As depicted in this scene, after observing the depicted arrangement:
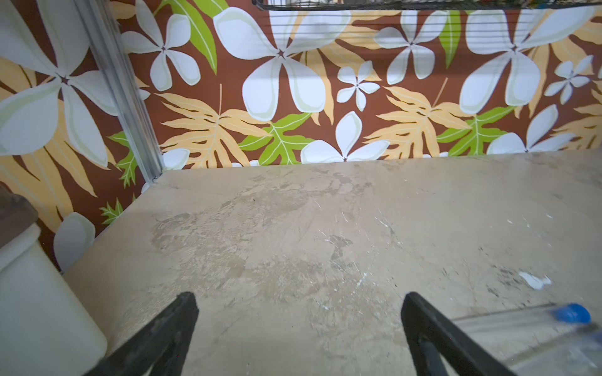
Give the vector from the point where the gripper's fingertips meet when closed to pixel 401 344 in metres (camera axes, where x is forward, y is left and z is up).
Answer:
(0.097, -0.092, -0.085)

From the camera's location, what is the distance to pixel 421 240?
29.7cm

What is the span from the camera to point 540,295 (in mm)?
227

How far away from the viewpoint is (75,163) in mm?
344

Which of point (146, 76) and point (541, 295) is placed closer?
point (541, 295)

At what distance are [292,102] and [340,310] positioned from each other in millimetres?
400

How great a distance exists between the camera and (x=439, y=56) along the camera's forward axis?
453 millimetres

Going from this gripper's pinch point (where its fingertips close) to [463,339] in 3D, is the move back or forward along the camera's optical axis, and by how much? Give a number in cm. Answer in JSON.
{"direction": "back", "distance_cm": 2.9}

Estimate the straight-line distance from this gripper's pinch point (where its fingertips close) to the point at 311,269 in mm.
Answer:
172

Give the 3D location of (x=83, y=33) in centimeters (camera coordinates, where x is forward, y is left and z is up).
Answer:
(36.3, 37.4, 24.5)

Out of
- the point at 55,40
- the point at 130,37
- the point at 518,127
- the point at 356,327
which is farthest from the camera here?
the point at 518,127

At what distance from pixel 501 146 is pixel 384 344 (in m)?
0.638

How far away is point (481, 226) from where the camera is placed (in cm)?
31.6

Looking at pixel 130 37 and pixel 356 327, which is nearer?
pixel 356 327

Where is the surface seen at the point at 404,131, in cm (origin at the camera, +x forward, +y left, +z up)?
(52.8, -26.3, 12.7)

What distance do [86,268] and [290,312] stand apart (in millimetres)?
268

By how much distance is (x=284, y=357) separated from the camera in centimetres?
18.6

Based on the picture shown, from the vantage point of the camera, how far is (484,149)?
1.850 ft

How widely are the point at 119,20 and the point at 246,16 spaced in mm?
233

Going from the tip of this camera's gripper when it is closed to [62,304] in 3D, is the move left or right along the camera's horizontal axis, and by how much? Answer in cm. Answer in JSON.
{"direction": "left", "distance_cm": 16.8}

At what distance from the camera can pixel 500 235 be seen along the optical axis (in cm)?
30.0

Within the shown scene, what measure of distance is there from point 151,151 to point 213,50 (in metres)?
0.256

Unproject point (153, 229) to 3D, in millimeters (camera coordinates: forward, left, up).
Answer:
(324, 225, -64)

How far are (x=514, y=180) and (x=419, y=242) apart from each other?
1.018 ft

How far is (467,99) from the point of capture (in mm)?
499

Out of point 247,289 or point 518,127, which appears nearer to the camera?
point 247,289

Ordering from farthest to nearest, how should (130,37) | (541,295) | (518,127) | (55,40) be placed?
(518,127)
(130,37)
(55,40)
(541,295)
